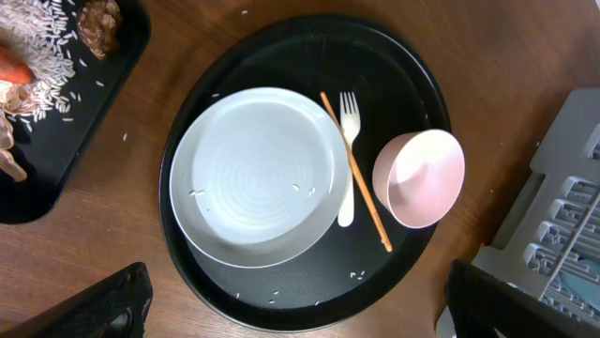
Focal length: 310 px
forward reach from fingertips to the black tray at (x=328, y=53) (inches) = 10.8
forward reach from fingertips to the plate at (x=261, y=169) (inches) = 8.6
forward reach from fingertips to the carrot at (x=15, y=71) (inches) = 6.1
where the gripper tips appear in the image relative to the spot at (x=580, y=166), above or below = below
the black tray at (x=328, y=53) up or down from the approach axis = up
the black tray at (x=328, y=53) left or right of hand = right
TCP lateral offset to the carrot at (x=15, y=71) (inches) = left: 8.1
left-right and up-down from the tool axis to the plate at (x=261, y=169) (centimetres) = left: 4.3 and down: 7.0
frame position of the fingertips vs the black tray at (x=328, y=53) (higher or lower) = lower
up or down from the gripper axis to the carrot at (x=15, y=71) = up
